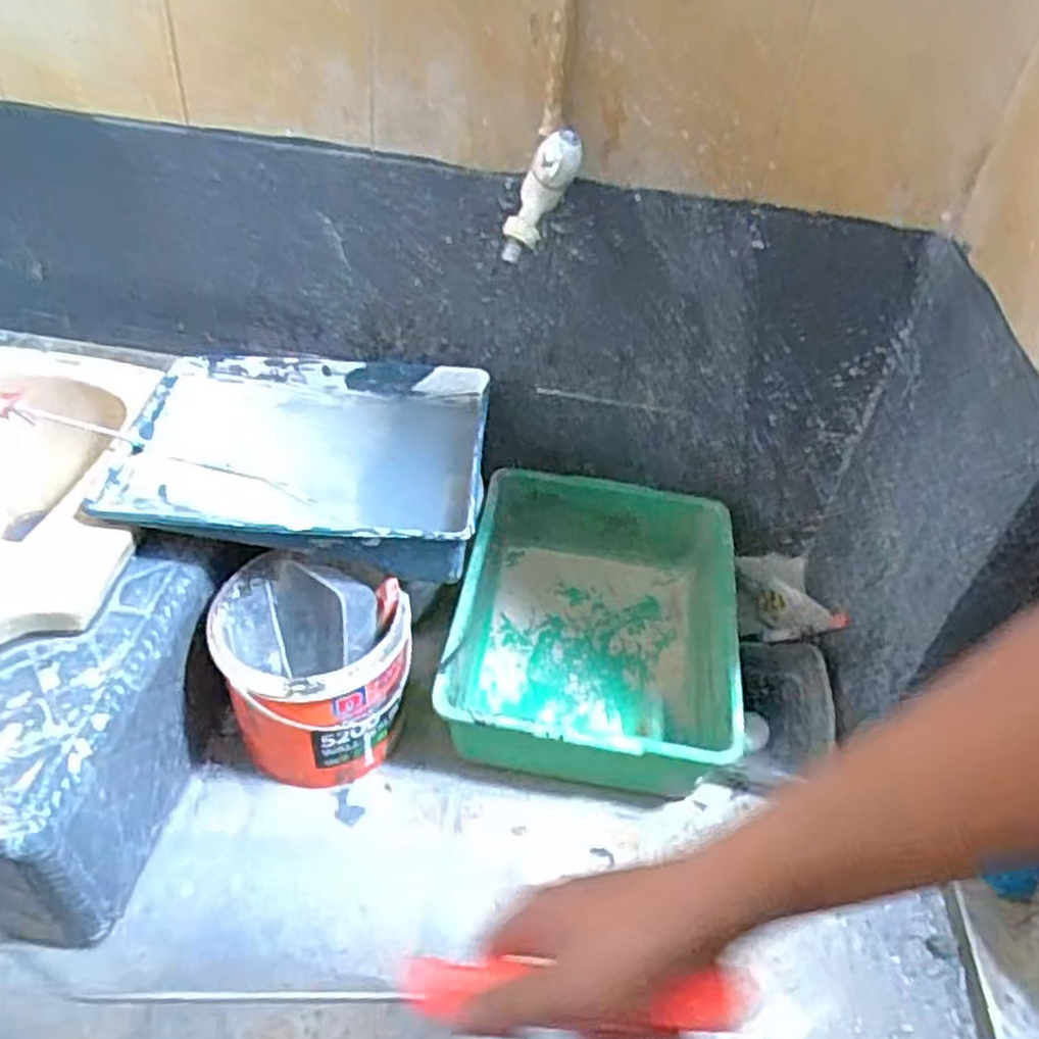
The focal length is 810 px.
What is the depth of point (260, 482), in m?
0.820
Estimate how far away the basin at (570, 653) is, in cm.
95.7
